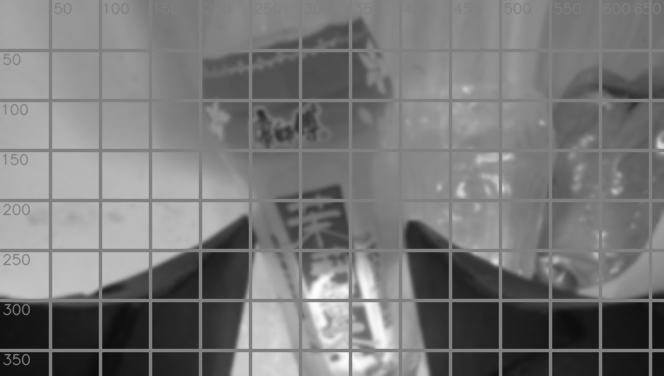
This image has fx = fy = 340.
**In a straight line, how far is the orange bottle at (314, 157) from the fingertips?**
roughly 5.3 centimetres

